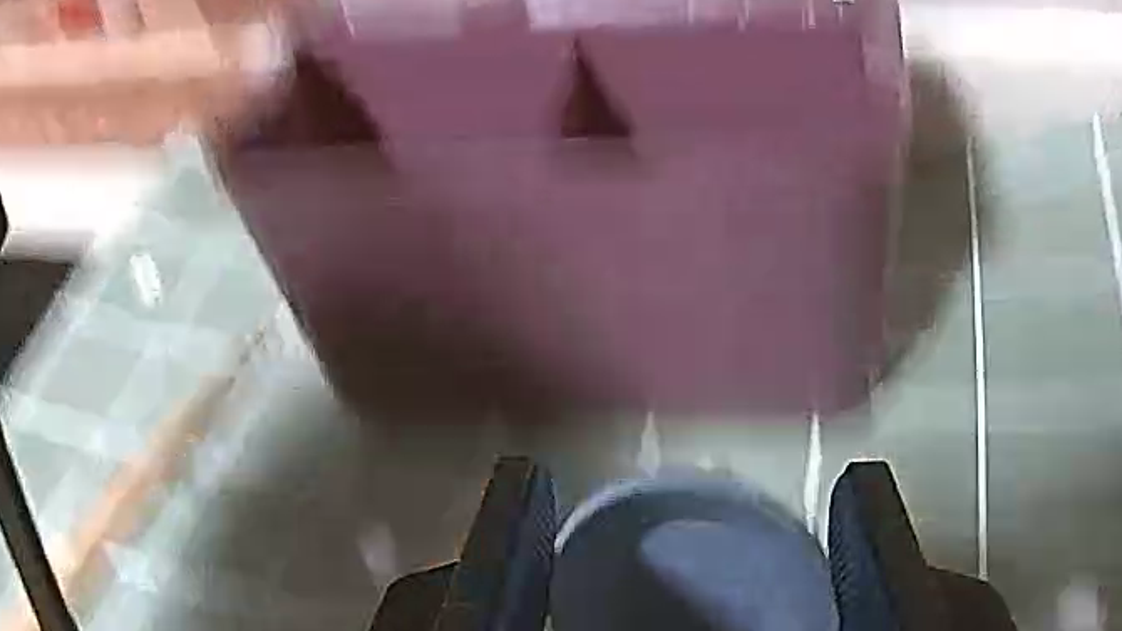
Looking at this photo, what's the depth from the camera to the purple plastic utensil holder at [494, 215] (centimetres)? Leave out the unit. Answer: 25.8
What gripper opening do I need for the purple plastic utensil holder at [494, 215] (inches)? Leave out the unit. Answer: 4.6
